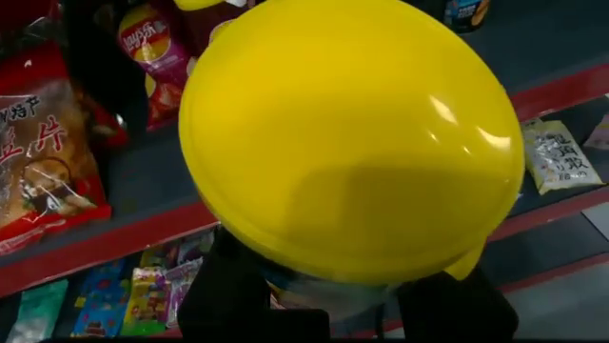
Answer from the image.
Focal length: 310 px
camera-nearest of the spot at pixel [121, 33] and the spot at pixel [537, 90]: The spot at pixel [537, 90]
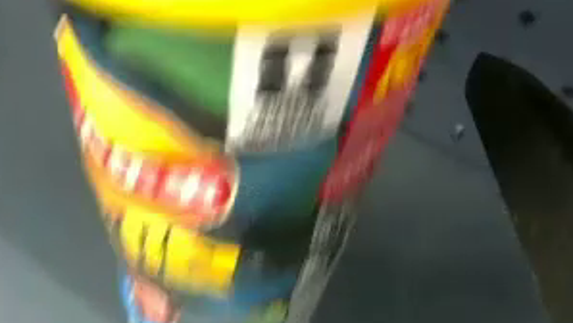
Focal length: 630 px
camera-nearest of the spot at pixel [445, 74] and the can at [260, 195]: The can at [260, 195]
